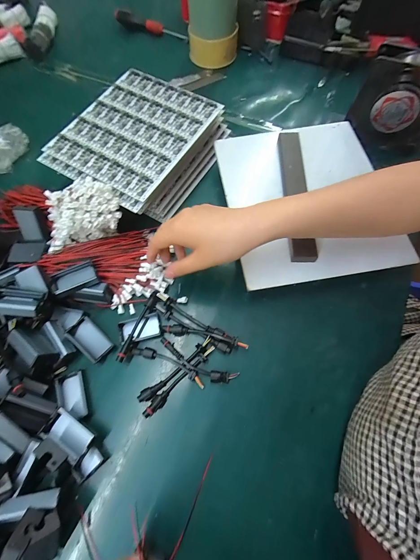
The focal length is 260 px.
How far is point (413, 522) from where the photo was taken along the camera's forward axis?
153 millimetres

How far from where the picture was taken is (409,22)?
549 mm

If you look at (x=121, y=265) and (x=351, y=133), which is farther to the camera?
(x=351, y=133)

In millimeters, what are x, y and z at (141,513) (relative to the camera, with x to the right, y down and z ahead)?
(-68, 233, 259)

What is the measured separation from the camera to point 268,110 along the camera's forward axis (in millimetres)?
479

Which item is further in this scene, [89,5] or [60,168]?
[89,5]

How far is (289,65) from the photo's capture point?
1.771 feet

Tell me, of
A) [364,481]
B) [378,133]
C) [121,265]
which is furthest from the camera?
[378,133]

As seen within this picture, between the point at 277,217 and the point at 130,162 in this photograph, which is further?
the point at 130,162

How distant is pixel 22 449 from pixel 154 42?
74.6 centimetres

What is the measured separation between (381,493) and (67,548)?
296 mm

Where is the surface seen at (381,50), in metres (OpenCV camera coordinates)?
(0.242, -0.325, 0.367)

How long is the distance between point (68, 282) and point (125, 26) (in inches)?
23.33

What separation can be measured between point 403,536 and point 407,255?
285 millimetres

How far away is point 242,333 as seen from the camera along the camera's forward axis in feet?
1.083

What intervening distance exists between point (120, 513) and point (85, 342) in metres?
0.179

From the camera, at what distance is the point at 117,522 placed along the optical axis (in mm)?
259

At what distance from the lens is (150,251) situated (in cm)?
30.4

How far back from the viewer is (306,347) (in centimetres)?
31.8

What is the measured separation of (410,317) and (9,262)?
59.1 cm

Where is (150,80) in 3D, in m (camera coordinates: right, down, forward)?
(-0.093, -0.309, 0.403)

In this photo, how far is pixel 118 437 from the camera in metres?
0.294

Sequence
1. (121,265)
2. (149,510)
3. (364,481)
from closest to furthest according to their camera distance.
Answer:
(364,481), (149,510), (121,265)
